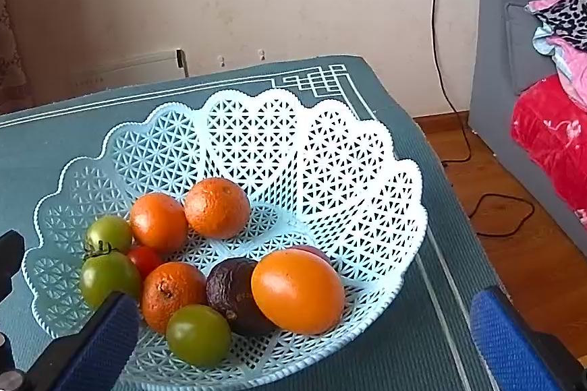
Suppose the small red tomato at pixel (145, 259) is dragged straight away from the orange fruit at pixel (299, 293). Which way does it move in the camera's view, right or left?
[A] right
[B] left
[B] left
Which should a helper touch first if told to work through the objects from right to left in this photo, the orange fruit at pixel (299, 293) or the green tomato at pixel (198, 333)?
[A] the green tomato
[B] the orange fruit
[B] the orange fruit
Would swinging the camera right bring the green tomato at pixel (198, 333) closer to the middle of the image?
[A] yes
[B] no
[B] no
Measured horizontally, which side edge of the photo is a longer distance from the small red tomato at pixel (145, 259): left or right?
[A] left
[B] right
[B] right
